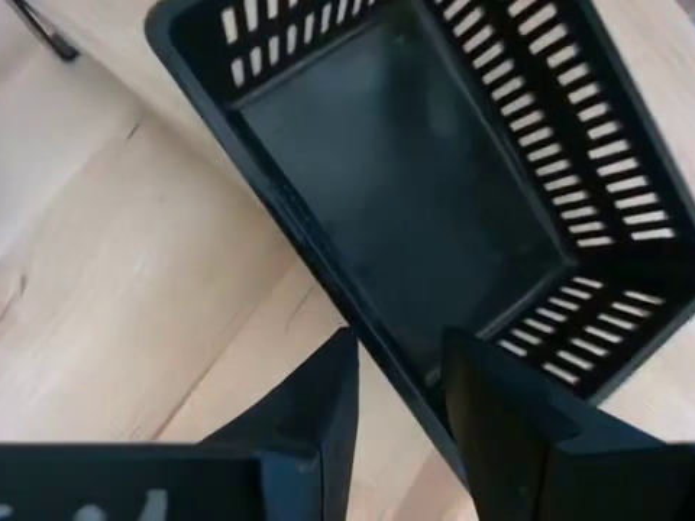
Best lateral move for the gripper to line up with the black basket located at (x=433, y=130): right.
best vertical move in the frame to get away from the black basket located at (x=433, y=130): down
